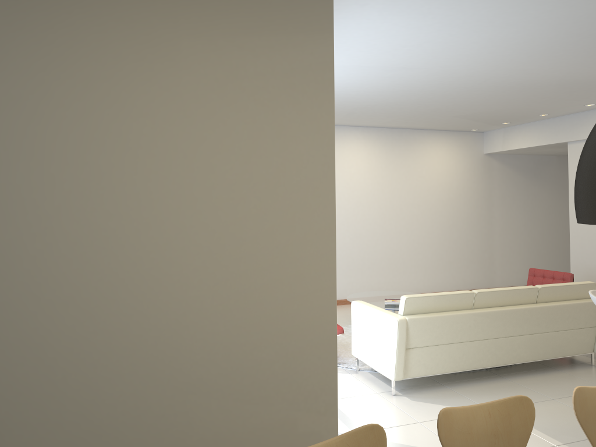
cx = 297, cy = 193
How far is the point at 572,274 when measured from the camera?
7.01 metres

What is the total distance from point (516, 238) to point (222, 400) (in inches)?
364

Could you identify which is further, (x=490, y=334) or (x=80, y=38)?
(x=490, y=334)

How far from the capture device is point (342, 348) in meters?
6.32

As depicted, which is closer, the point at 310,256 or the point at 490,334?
the point at 310,256

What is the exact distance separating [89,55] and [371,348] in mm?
3873

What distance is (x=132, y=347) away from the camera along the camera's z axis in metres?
2.42

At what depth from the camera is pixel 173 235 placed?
2500 mm

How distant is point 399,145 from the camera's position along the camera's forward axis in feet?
31.5

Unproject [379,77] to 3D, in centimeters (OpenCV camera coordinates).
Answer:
(91, -130, 579)

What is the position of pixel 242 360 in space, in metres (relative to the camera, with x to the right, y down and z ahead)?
(-0.28, 0.84, 2.60)

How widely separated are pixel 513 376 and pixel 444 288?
4611 millimetres

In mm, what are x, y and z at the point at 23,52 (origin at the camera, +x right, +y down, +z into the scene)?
(-1226, -630, 2301)

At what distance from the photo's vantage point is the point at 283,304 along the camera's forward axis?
2.68 meters

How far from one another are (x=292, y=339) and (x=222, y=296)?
443 millimetres

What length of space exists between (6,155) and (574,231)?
838 centimetres

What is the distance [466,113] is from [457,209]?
8.04ft

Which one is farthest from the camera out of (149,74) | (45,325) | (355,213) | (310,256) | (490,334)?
(355,213)

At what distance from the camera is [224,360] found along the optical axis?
2.57 m

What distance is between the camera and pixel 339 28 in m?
4.16

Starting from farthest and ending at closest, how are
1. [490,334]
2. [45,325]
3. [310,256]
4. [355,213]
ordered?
[355,213], [490,334], [310,256], [45,325]

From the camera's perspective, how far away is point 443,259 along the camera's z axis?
388 inches

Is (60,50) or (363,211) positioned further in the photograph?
(363,211)
